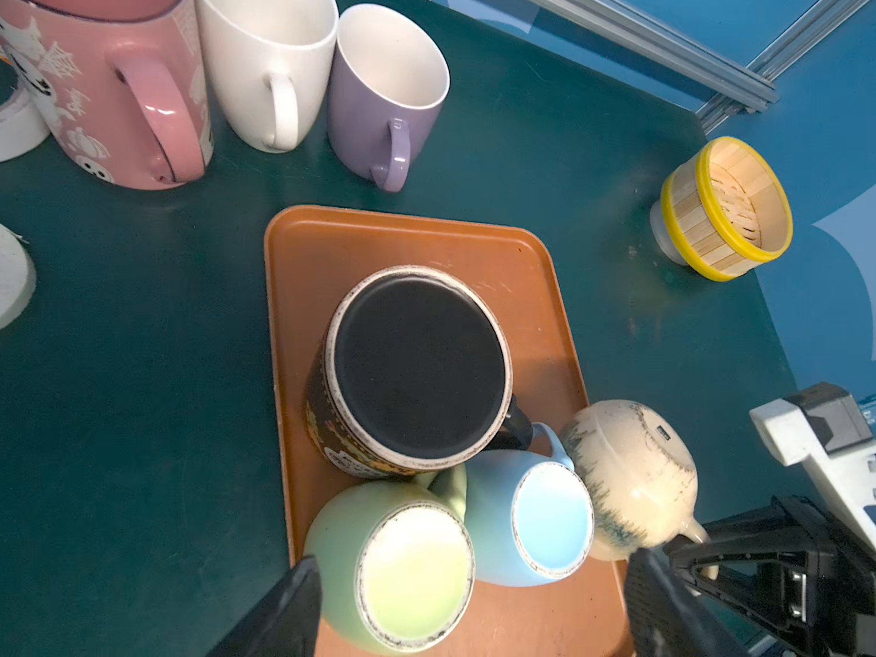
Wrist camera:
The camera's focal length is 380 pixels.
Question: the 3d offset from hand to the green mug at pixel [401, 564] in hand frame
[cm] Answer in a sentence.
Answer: From the current fingertip position, the green mug at pixel [401, 564] is reached by moving 3.3 cm to the left, 7.7 cm down and 5.3 cm forward.

